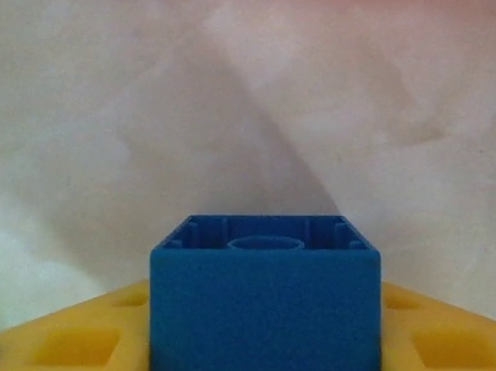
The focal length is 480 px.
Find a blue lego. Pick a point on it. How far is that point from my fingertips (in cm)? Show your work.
Where the fingertips would meet: at (265, 302), depth ≈ 9.4 cm
Blue lego: at (265, 303), depth ≈ 6.6 cm
Ahead = object depth - fingertip depth = 6.6 - 9.4 = -2.8 cm
Right of the fingertips ≈ 0.0 cm
Down from the fingertips ≈ -1.0 cm
Straight-line distance = √(ahead² + right² + down²) = √((-2.8)² + 0.0² + (-1.0)²) = 3.0 cm
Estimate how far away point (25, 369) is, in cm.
6.0
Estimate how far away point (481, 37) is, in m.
0.096
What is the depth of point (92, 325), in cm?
7.2
